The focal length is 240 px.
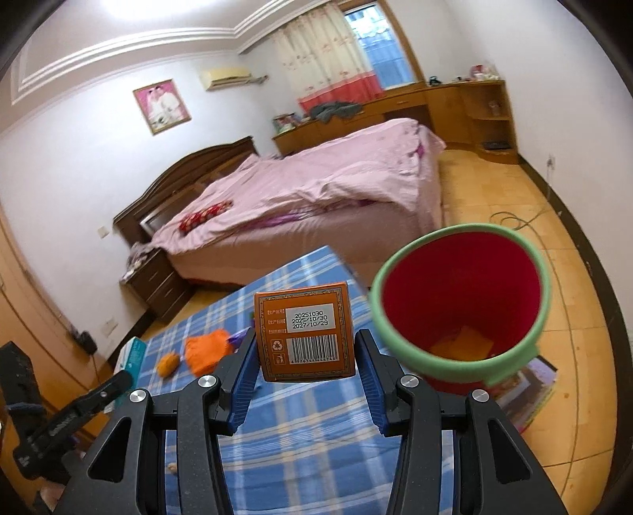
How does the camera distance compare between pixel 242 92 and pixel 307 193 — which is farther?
pixel 242 92

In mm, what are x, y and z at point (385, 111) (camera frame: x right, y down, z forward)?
(898, -1931, 2421)

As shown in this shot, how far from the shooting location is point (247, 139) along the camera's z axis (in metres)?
2.838

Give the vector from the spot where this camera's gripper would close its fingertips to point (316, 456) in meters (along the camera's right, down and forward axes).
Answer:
(0.004, 0.150, 0.065)

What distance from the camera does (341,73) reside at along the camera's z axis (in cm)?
247.1

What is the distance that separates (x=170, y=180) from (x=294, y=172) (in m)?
1.390

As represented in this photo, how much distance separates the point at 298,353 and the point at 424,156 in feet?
4.312

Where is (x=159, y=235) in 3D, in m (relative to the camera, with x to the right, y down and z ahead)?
(-1.302, -0.302, 1.802)

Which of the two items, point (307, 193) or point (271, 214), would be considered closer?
point (307, 193)

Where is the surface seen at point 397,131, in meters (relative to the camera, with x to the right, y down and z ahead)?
(0.580, -0.932, 1.376)

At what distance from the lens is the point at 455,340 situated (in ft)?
1.368

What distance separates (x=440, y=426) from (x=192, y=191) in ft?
8.661

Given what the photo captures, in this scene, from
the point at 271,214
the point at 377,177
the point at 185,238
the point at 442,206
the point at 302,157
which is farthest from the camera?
the point at 302,157

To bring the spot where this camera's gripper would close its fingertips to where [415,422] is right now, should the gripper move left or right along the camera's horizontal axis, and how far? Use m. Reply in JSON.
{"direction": "right", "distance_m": 0.028}

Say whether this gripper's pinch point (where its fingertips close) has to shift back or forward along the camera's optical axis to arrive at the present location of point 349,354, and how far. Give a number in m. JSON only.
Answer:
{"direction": "back", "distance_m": 0.029}

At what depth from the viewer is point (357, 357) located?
10.3 cm

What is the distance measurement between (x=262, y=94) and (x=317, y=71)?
100.7 cm

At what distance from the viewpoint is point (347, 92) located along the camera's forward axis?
2.650 m

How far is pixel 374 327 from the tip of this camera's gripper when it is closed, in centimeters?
19.2

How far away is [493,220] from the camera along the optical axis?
3.740 ft

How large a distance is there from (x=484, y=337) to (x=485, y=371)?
0.282m

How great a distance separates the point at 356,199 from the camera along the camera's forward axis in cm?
82.2

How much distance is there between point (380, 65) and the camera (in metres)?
2.350

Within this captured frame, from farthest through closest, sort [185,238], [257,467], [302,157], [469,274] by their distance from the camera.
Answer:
[302,157] → [185,238] → [469,274] → [257,467]

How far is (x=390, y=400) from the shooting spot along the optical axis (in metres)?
0.067

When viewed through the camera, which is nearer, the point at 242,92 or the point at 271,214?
the point at 271,214

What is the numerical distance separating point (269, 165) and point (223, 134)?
0.883 meters
